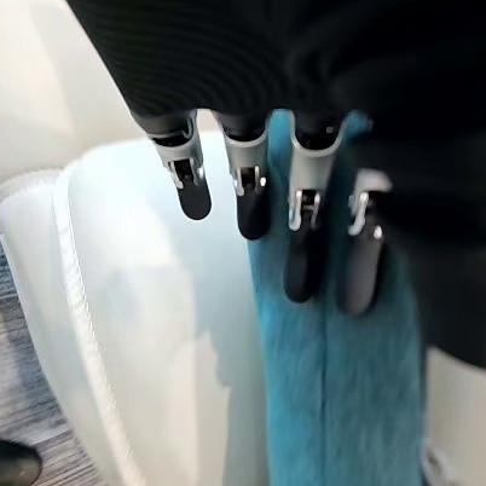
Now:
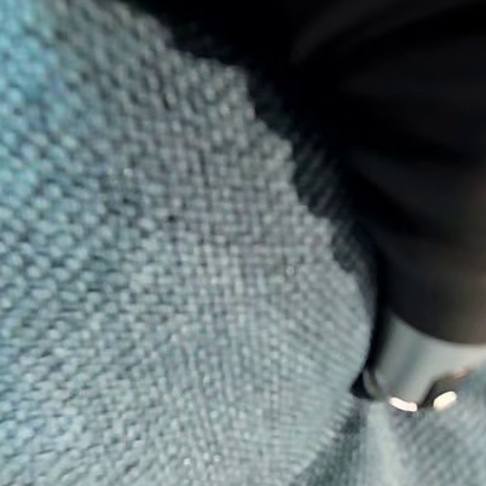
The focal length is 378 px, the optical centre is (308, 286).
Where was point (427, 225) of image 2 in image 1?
moved
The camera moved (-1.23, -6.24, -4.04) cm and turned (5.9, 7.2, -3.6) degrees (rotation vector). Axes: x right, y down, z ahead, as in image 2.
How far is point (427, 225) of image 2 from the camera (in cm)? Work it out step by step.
Match in image 1: it moved, so can't triangulate
Estimated depth ≈ 6.6 cm
